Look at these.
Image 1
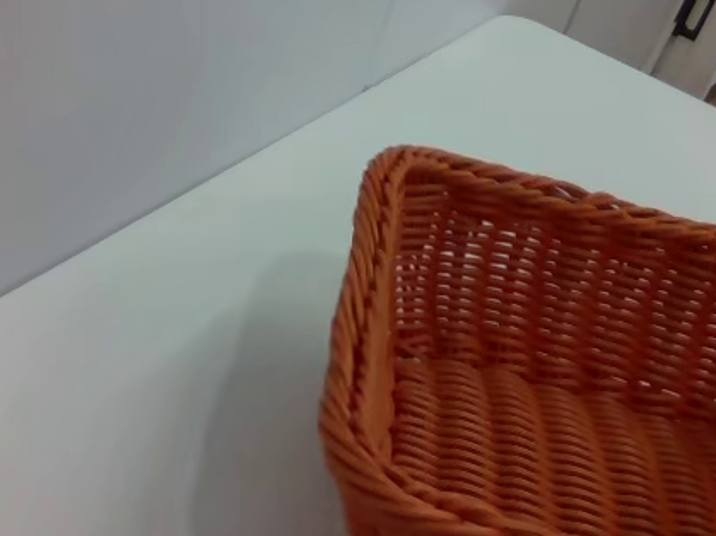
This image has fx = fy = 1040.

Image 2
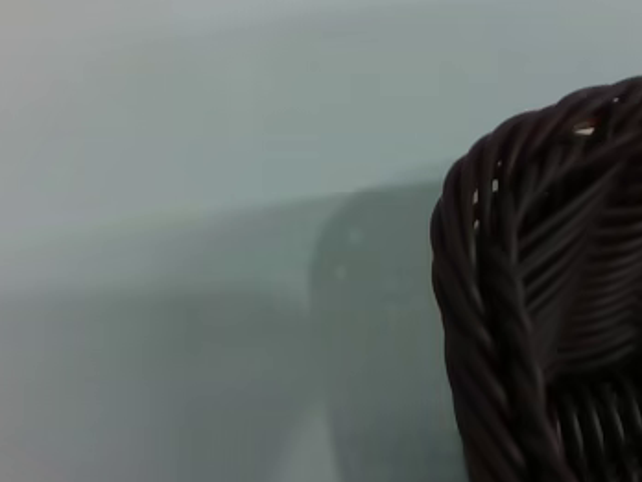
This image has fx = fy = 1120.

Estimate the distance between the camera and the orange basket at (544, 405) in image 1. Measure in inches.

approximately 17.9 in

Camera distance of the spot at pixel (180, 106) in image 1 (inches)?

approximately 18.5 in

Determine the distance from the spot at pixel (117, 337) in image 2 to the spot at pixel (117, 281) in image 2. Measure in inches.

approximately 0.6 in

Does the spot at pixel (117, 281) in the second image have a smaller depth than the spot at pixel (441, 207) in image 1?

yes

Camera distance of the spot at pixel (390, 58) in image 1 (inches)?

approximately 25.7 in

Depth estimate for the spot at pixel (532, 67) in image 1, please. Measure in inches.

approximately 29.9 in

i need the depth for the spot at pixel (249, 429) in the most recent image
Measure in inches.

approximately 11.3 in

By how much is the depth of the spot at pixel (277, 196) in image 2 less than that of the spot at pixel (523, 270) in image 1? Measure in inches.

5.2 in

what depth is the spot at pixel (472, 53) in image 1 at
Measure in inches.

approximately 29.7 in

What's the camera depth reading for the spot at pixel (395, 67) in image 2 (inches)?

approximately 13.8 in

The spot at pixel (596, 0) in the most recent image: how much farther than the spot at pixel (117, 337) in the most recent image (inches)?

approximately 3.4 in

